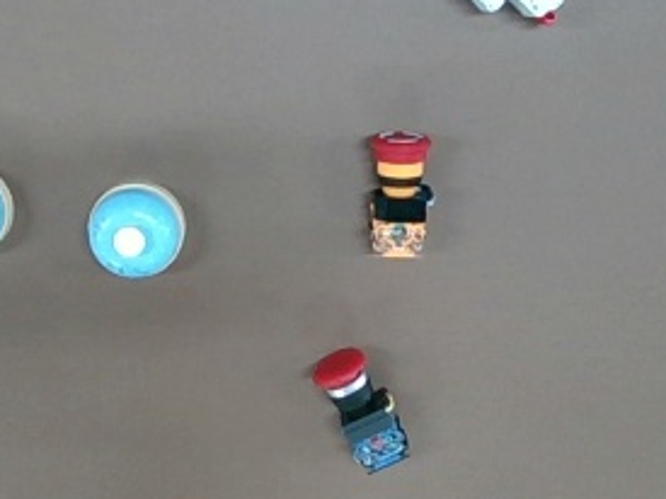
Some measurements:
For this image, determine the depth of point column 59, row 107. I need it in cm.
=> 60.6 cm
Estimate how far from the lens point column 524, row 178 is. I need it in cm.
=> 62.6 cm
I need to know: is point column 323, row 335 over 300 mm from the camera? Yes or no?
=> yes
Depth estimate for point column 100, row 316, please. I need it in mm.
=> 643 mm
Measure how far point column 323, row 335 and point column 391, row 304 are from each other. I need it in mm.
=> 51 mm
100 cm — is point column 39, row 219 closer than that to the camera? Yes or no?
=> yes
